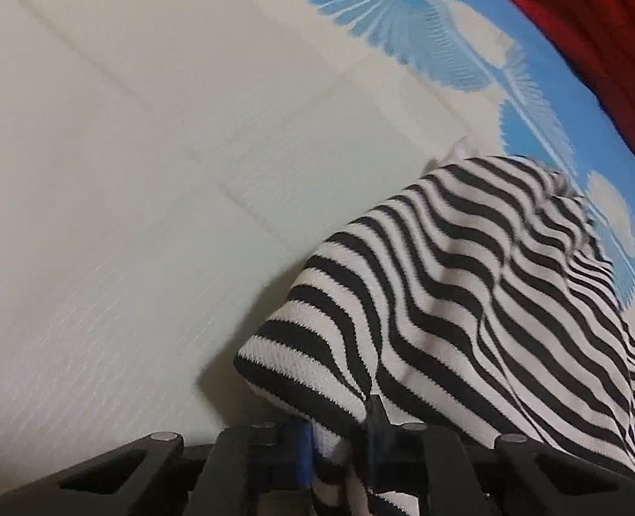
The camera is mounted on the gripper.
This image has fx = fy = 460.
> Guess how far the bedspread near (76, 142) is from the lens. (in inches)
6.9
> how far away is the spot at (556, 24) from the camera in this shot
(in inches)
26.7
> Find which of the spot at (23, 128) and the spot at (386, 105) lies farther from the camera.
spot at (386, 105)
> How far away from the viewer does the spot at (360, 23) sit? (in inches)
13.1
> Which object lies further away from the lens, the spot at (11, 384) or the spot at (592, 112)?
spot at (592, 112)
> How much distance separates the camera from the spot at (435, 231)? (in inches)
7.8
